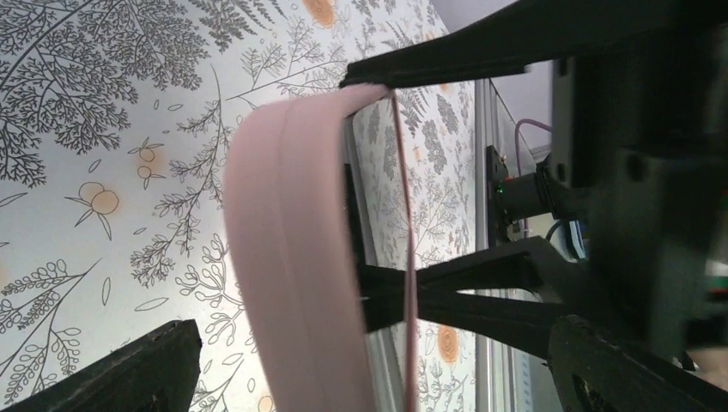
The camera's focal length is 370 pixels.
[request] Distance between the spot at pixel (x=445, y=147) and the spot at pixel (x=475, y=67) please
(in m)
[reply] ~0.388 m.
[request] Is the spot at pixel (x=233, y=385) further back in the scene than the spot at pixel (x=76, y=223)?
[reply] Yes.
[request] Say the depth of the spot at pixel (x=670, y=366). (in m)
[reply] ~0.063 m.
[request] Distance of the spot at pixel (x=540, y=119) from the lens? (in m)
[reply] ~0.812 m.
